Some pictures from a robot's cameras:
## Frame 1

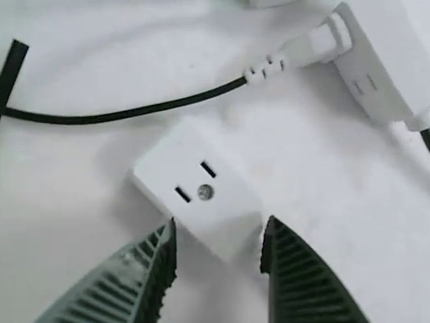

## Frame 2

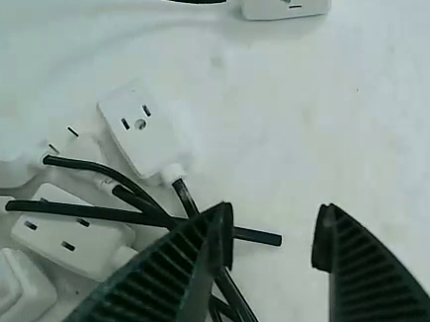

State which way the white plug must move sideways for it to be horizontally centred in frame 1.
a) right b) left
b)
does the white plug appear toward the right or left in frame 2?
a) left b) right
a)
